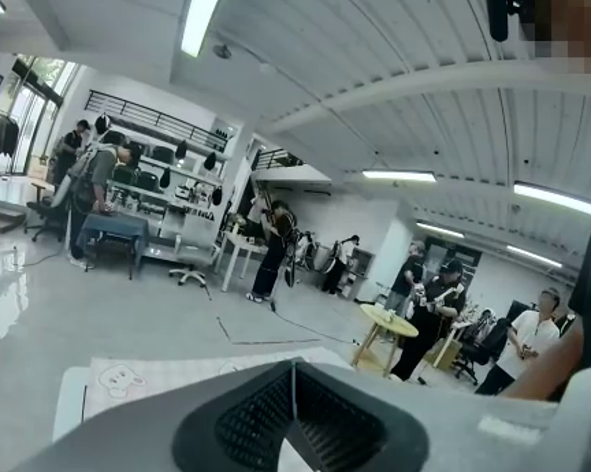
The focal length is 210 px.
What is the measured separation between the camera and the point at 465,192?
8.907ft

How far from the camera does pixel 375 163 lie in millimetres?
3713

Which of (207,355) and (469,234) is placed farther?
(469,234)

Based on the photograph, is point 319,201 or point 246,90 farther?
point 319,201

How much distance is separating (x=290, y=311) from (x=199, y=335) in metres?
1.55

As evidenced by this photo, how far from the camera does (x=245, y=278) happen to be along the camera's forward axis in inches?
142.48

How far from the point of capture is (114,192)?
3854 millimetres

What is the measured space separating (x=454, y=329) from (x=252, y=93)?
465.5 cm

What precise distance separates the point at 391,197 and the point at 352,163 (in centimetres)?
128.2

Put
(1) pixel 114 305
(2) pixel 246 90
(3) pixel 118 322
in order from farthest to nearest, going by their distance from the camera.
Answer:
1. (2) pixel 246 90
2. (1) pixel 114 305
3. (3) pixel 118 322

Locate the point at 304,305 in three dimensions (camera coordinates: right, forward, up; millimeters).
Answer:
(155, 3370, -1182)

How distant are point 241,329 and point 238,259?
2773mm

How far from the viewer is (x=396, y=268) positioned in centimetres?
502.1

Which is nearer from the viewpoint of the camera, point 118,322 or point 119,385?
point 119,385

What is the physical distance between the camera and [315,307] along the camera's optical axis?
3485 mm

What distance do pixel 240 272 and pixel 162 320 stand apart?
2.26m

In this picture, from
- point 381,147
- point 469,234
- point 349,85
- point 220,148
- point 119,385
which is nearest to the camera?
point 119,385

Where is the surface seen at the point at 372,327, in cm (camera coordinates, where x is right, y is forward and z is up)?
(71.9, 172.6, -83.2)

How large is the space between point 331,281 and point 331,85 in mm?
3888

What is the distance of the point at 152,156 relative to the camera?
97.77 inches

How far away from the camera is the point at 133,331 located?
128.9cm

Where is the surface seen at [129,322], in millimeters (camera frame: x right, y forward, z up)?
(-1411, 1363, -696)

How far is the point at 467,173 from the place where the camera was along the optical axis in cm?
253.3
